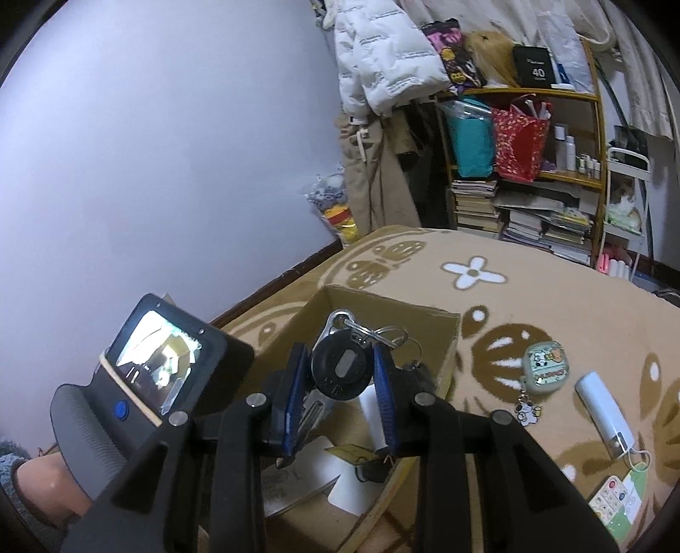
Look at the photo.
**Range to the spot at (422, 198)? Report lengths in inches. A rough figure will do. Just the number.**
47

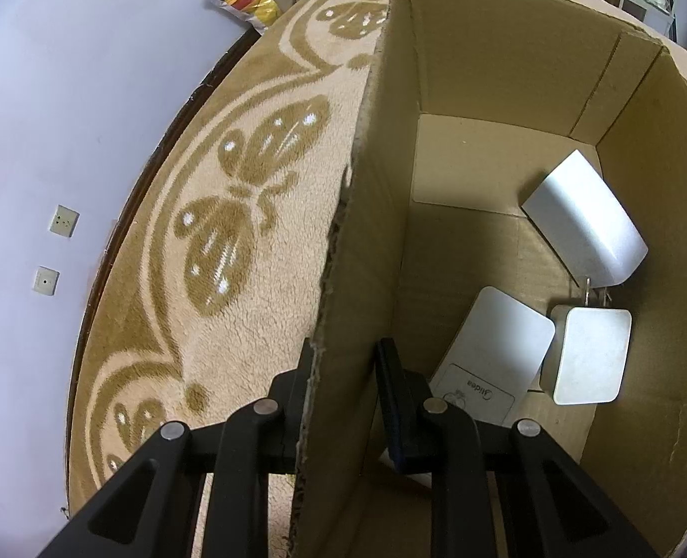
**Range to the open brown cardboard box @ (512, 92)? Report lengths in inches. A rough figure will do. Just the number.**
5

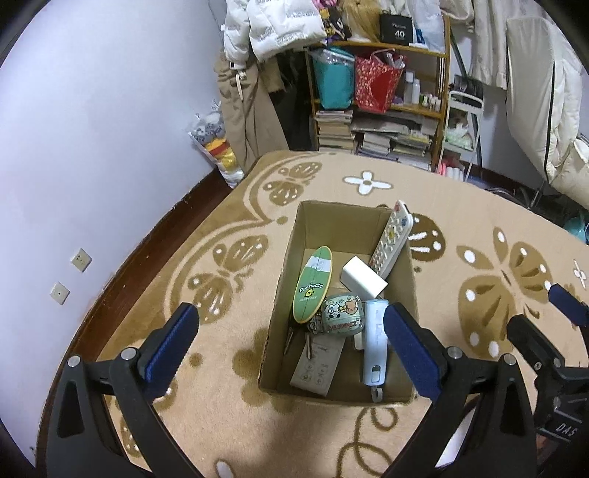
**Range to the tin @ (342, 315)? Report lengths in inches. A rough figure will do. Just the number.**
10

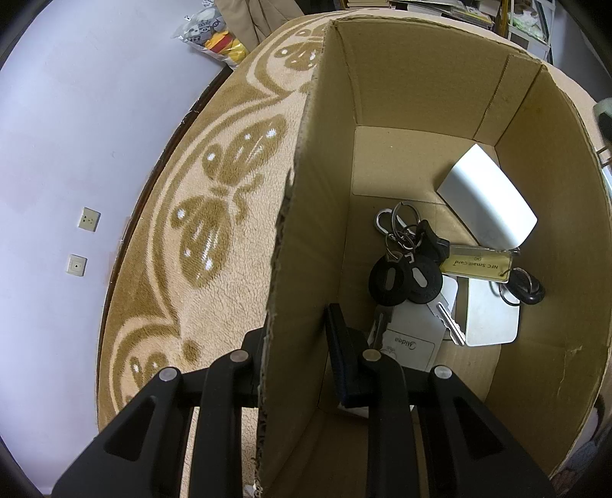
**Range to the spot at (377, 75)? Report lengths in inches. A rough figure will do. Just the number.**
5

